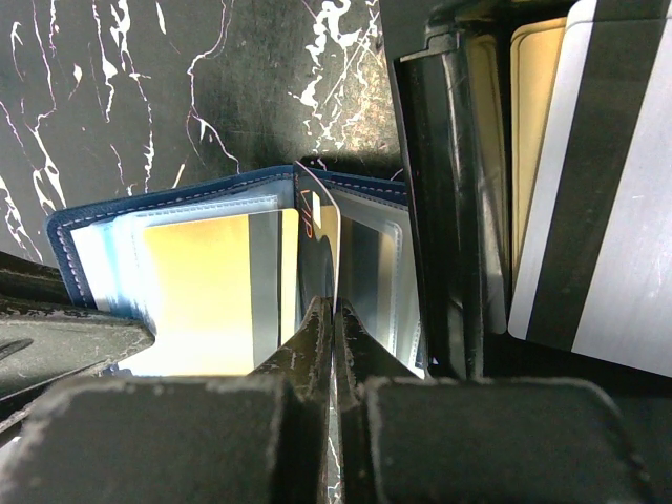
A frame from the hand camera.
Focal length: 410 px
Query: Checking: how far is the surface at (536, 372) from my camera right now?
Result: about 0.124m
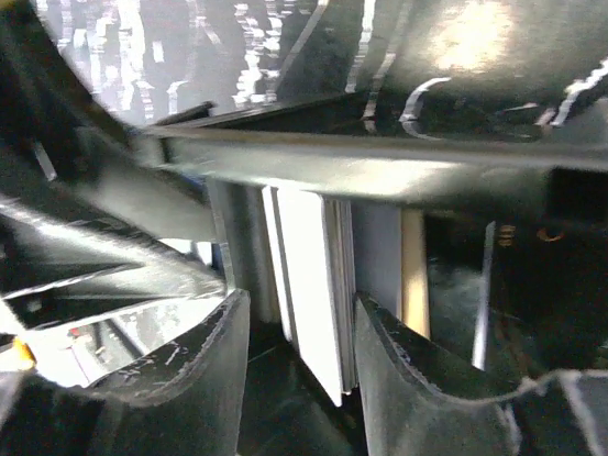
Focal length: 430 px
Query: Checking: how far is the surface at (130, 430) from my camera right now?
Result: about 0.048m
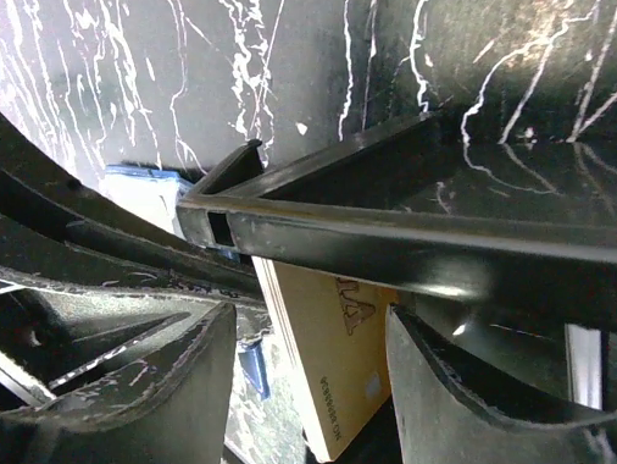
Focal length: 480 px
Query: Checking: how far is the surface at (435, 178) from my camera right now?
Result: about 0.103m
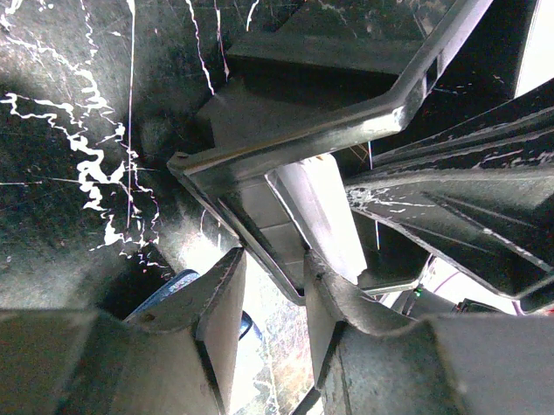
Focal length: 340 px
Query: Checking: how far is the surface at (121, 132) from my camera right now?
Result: about 0.113m
